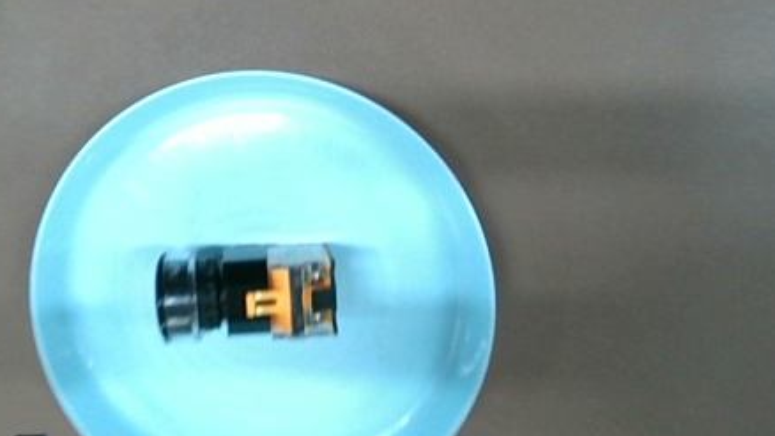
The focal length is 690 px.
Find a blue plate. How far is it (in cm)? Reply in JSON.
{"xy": [257, 429], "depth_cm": 29.4}
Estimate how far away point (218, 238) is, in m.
0.281
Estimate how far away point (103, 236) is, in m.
0.282
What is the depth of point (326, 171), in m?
0.269
